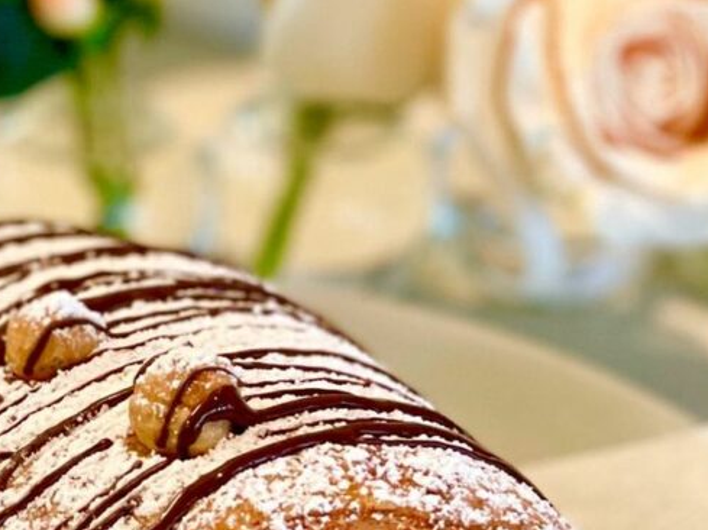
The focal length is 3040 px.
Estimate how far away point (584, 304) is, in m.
0.562
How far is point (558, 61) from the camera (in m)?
0.491
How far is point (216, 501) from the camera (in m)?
0.349
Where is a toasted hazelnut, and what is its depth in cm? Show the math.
Position in the image: (184, 403)
Edges: (129, 426), (235, 380)
Size in the image = sqrt((235 - 129)**2 + (426 - 380)**2) = 116 px
Physical size ~ 1.3 cm
Distance = focal length * physical size / size in the image = 3040 * 1.3 / 116 = 34.1 cm
